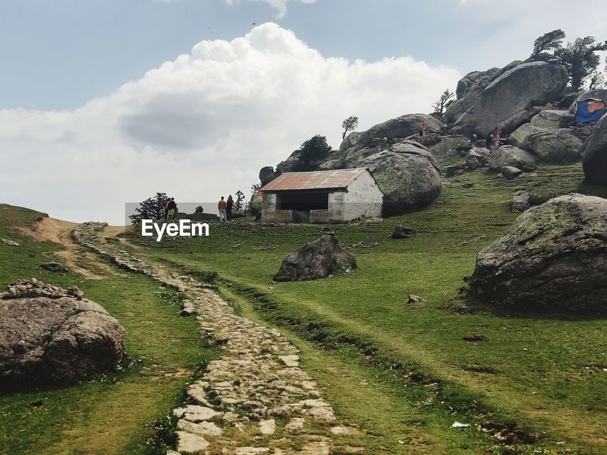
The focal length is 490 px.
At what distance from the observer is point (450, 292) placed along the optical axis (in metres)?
23.4

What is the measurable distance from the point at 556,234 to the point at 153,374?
651 inches

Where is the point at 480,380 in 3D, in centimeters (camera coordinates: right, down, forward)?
(459, 399, 1320)

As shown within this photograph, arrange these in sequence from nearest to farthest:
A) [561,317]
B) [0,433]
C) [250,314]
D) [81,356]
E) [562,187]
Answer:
1. [0,433]
2. [81,356]
3. [561,317]
4. [250,314]
5. [562,187]

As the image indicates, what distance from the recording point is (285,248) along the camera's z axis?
1651 inches

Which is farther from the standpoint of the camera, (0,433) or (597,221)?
(597,221)

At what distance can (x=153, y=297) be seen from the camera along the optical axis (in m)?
24.6

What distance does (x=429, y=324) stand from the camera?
18.7 metres

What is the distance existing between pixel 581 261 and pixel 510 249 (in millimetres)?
2769

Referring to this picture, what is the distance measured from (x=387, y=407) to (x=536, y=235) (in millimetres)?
12876

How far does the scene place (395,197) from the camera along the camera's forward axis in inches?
2285

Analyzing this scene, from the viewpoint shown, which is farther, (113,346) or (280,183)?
(280,183)

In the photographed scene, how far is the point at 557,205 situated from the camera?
22.2 m

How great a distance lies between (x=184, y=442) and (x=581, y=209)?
1896 centimetres

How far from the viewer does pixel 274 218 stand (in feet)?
191

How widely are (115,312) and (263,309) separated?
665cm

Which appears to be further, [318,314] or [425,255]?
[425,255]

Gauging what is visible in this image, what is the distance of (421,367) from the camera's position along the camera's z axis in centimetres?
1412

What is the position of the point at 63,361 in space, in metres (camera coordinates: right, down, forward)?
(-6.07, 3.40, 11.95)

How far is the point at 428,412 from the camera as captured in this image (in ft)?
37.5

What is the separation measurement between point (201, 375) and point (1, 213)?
41.1 meters

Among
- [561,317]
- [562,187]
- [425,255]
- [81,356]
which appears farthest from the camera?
[562,187]

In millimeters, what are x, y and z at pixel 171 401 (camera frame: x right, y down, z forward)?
(-3098, 4093, 11284)
